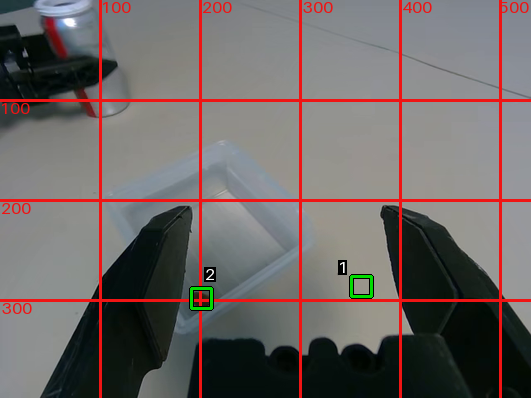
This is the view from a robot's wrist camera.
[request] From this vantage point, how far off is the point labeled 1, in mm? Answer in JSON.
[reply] {"result_mm": 223}
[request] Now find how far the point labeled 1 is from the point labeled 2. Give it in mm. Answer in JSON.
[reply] {"result_mm": 110}
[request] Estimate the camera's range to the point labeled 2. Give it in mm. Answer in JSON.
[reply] {"result_mm": 219}
